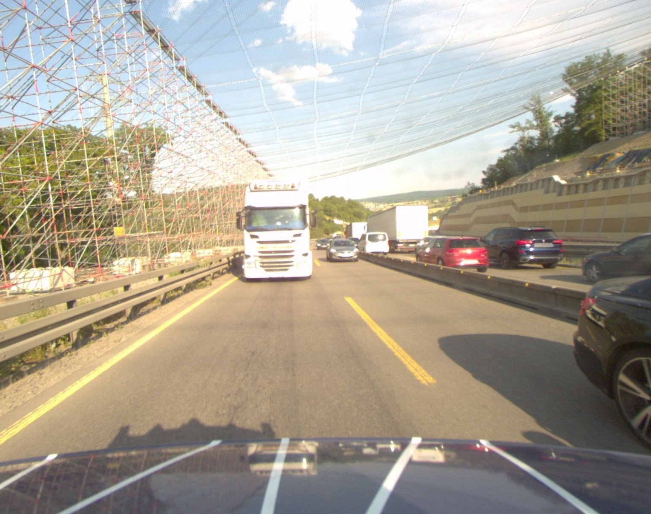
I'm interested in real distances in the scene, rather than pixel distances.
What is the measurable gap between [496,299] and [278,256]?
22.8ft

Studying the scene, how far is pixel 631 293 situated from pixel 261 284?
11893mm

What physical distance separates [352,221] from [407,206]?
33.9 m

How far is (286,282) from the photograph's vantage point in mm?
14726

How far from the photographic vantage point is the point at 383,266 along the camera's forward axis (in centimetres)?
2081

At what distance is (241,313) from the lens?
28.5ft

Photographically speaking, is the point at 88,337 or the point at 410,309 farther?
the point at 410,309

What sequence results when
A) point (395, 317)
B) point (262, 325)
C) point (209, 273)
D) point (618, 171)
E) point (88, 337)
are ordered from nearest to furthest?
point (88, 337)
point (262, 325)
point (395, 317)
point (209, 273)
point (618, 171)

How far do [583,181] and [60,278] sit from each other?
9074cm

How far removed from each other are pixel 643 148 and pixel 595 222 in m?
20.2

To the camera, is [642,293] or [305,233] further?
[305,233]

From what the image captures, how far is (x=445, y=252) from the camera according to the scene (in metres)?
15.3

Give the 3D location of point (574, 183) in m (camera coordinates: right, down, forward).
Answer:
(49.51, -15.01, 83.97)

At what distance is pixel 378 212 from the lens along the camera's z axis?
40.9 metres

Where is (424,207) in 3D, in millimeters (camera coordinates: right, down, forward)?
(7911, -4172, 33291)

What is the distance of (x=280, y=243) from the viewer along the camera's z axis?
13.2 metres

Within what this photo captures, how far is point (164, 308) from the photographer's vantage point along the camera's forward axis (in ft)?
30.8

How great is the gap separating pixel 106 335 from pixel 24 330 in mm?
1650

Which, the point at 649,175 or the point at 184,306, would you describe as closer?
the point at 184,306

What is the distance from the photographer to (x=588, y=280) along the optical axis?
142 inches

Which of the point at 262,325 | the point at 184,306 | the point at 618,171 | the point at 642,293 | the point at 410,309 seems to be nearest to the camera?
the point at 642,293

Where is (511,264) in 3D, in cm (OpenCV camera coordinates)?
(725, 26, 1640)

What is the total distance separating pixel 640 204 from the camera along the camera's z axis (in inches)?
2655
